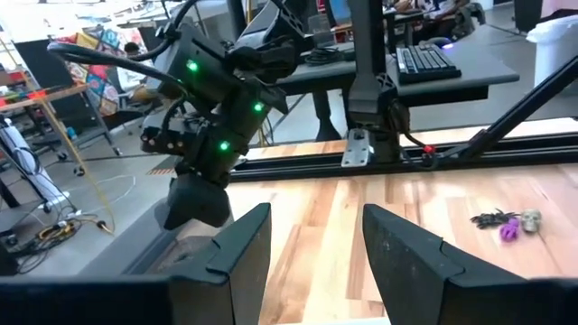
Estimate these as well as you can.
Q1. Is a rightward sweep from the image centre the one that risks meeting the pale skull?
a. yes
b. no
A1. a

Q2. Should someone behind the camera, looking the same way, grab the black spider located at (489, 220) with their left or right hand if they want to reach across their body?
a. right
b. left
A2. b

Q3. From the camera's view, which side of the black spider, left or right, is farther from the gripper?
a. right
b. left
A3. a

